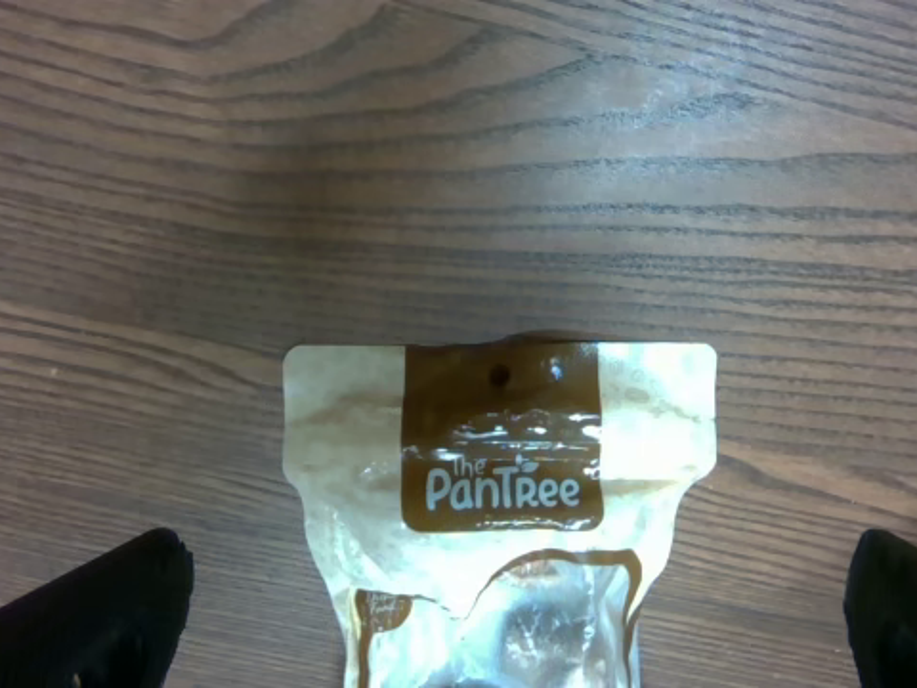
From the wrist camera view, how far is the beige PanTree pouch at column 495, row 461 from the fingertips?
About 12.0 centimetres
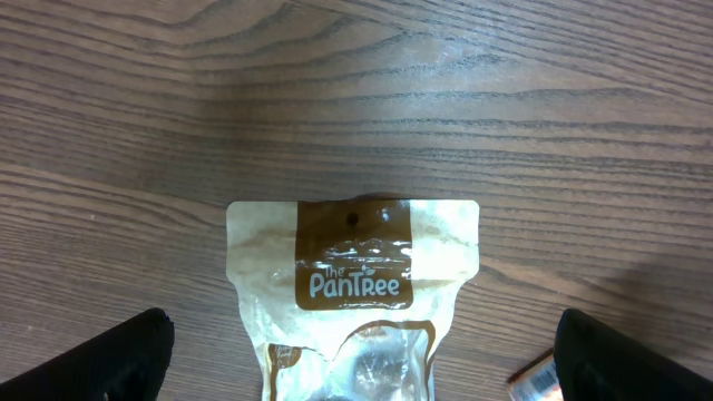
From the wrist camera view, how far is the beige PanTree pouch at column 350, row 269 from the fingertips?
About 12.0 centimetres
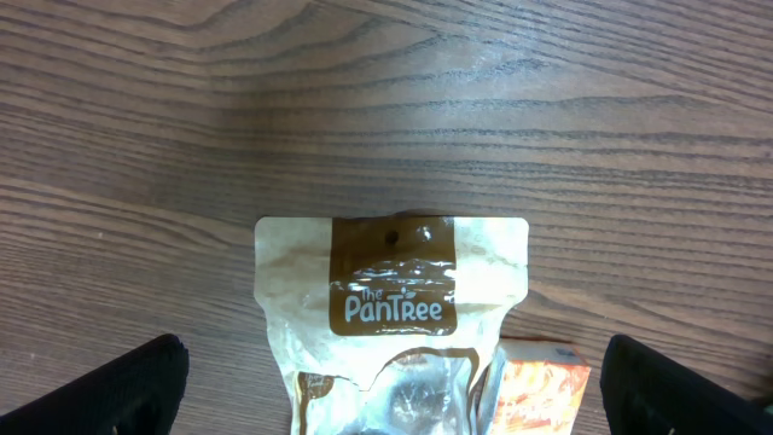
From the wrist camera view, how far is the beige PanTree pouch at column 388, row 291 from the fingertips?
About 11.7 centimetres
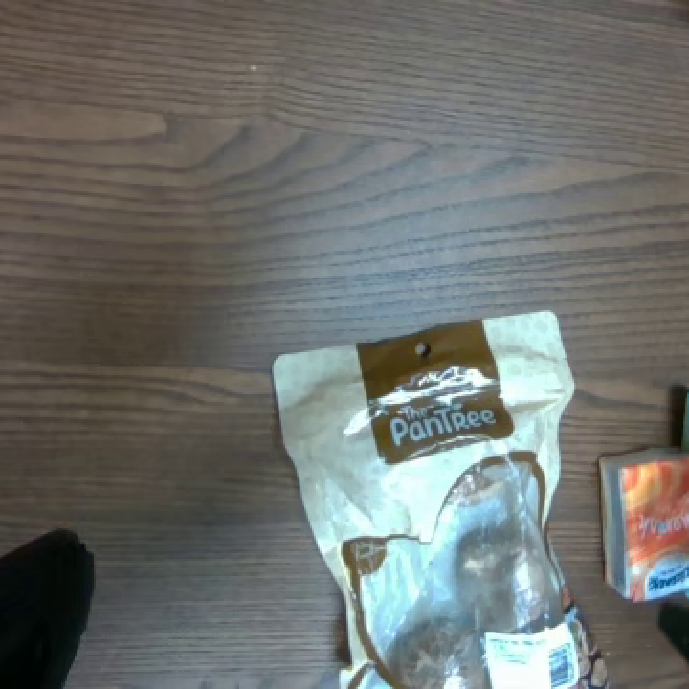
From the wrist camera view, how far is the snack packet at column 418, row 412 from the fingertips?
About 21.3 centimetres
